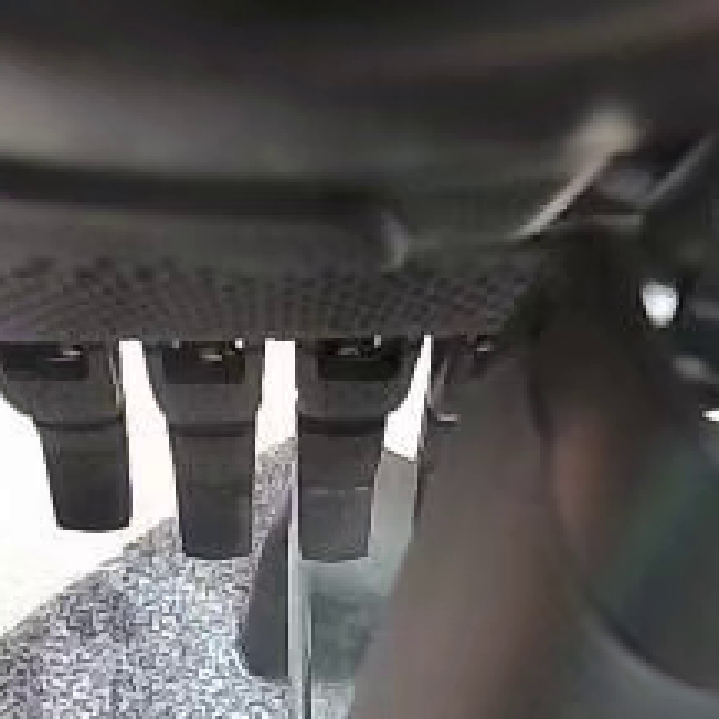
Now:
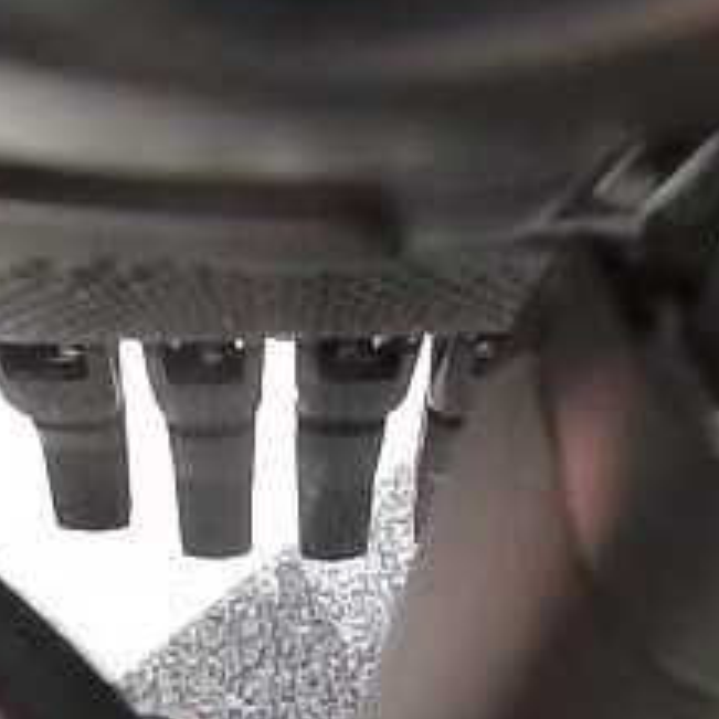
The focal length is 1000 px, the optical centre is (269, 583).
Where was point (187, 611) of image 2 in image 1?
out of view
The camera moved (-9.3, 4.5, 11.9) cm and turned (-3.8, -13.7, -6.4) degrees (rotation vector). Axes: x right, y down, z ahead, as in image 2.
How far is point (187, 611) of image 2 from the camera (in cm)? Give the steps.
Same point in image 1: out of view, so can't triangulate
Depth ≈ 50.6 cm
